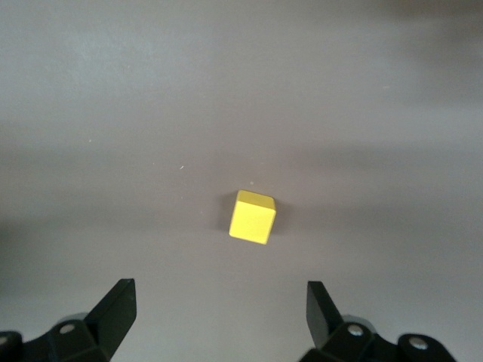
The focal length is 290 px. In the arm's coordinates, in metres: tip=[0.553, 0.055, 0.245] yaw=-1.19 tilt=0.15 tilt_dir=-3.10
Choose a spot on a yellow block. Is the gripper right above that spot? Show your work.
Yellow block: at (253, 213)
Going straight down, the gripper lands at: (242, 179)
Offset right in the image ≈ 0.017 m
Offset up in the image ≈ -0.031 m
Image right, in the arm's axes = (cos(yaw), sin(yaw)) = (cos(-1.19), sin(-1.19)) = (0.372, -0.928)
Image up, in the arm's axes = (-sin(yaw), cos(yaw)) = (0.928, 0.372)
Move = offset right * image right + offset up * image up = 0.017 * (0.372, -0.928) + (-0.031) * (0.928, 0.372) = (-0.022, -0.027) m
New position = tip + move = (0.553, 0.055) + (-0.022, -0.027) = (0.531, 0.028) m
Distance to move = sqrt((-0.022)^2 + (-0.027)^2) = 0.035 m
Lined up (within 0.02 m)? 0.035 >= 0.02, so no
